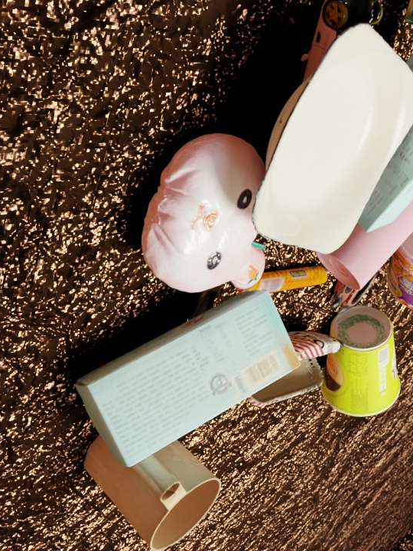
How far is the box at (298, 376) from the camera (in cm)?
80.3
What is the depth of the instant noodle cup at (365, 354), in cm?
94.3
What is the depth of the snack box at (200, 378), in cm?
58.7
